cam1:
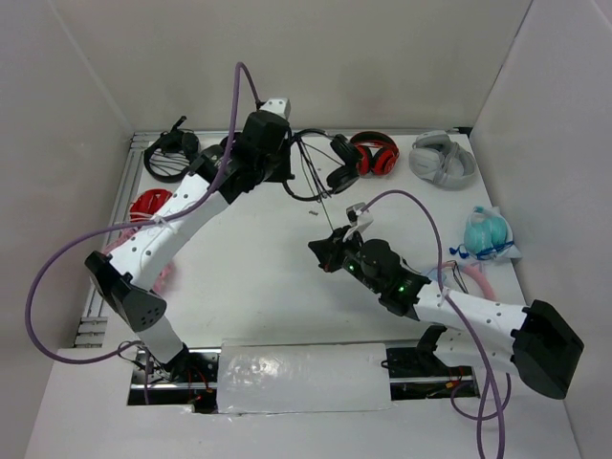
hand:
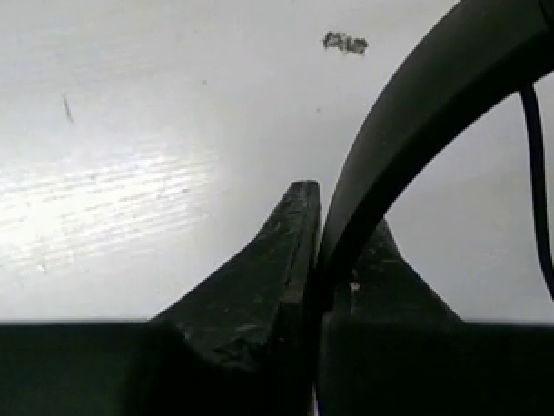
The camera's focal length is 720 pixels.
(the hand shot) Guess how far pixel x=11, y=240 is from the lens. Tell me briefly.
About 17.5 inches from the camera.
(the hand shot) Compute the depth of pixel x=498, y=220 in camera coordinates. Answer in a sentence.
It's about 18.2 inches away.
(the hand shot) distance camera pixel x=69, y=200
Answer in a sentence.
I'd estimate 17.5 inches.
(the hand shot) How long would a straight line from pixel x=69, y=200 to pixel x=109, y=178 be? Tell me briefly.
Roughly 1.0 inches in a straight line.
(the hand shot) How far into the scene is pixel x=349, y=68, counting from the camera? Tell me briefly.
About 17.8 inches.
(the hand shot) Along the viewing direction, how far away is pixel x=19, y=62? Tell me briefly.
About 17.3 inches.
